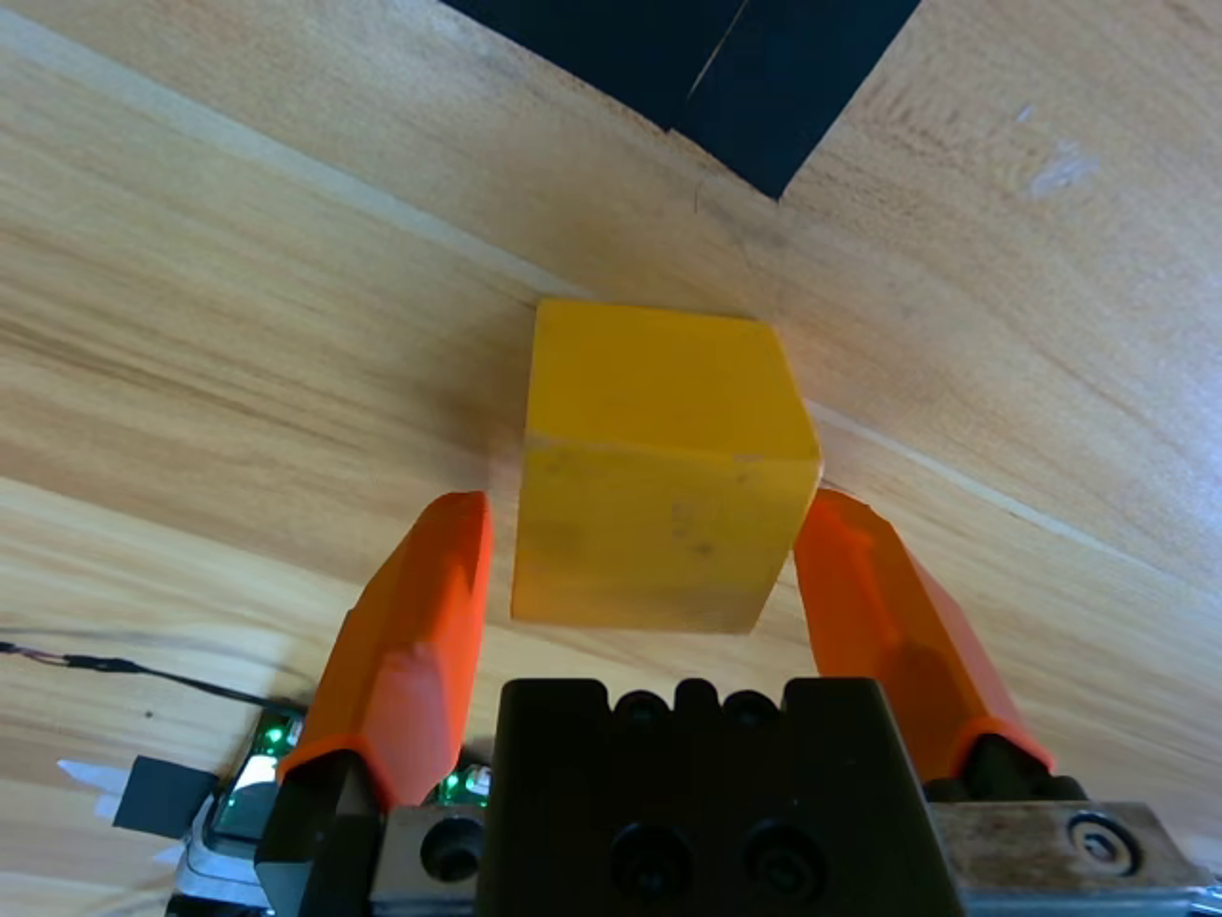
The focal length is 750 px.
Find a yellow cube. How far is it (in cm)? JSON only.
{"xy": [676, 463], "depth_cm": 10.0}
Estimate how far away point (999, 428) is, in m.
0.15
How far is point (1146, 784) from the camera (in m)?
0.25
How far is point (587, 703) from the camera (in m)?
0.08
